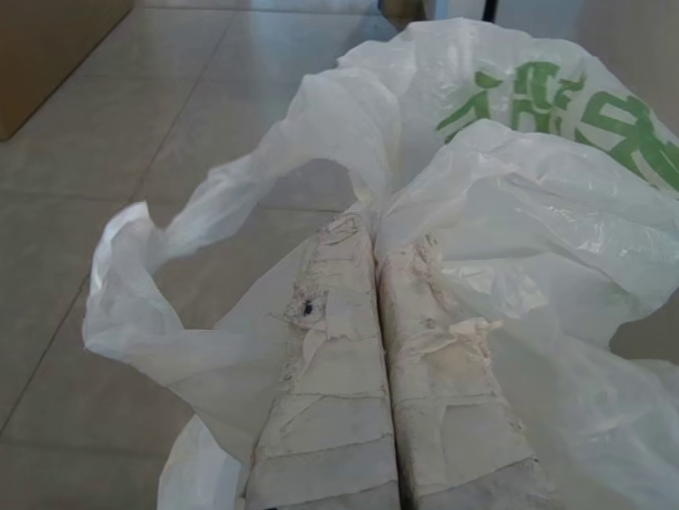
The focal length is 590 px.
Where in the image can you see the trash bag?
(536,175)

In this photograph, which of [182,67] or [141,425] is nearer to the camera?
[141,425]

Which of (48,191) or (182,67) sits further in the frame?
(182,67)

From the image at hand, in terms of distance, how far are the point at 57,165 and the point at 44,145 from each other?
0.110 meters

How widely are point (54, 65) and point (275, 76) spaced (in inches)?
25.16

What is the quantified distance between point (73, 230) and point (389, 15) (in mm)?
1489

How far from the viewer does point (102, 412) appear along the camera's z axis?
2.910ft

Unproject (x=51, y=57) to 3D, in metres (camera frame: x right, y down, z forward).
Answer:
(-0.829, -0.566, 1.668)

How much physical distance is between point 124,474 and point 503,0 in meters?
1.372

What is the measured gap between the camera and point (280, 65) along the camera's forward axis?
1.863 metres

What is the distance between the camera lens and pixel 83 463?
0.822m

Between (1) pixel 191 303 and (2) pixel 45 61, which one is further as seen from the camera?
(2) pixel 45 61

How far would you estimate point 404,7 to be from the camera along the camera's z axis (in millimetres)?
2183

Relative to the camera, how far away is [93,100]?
65.68 inches

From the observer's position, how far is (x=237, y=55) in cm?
192.0

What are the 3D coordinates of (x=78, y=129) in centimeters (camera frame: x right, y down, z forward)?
(-69.3, -33.2, 154.0)

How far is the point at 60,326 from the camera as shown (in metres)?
1.018

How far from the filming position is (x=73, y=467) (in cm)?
81.7
